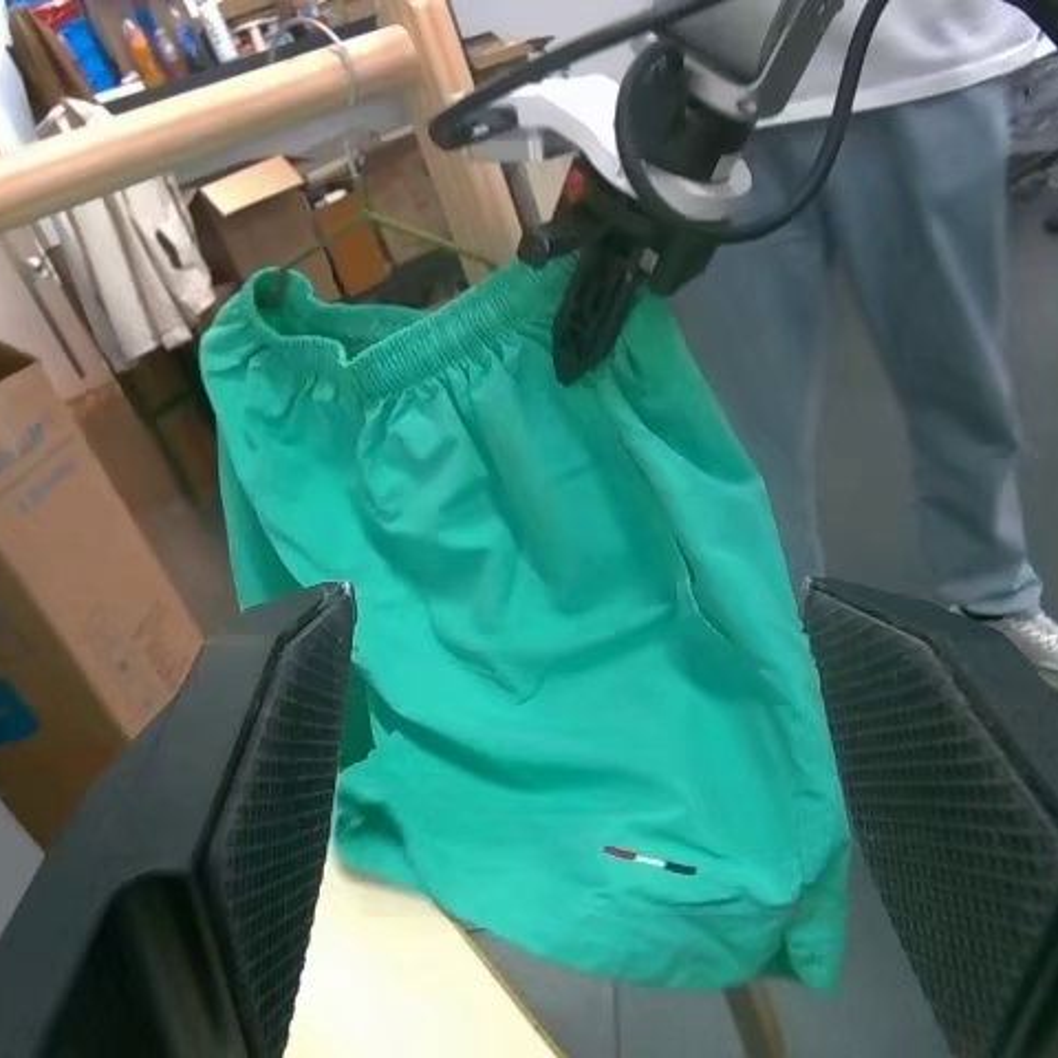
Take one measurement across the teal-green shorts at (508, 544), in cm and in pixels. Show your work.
Physical size ≈ 30.3 cm
Endpoints: (456, 299), (600, 976)
Size in the image = √((600 - 456)² + (976 - 299)²) = 692 px
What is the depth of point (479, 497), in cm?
44.1
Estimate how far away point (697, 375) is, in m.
0.40
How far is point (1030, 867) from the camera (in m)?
0.07
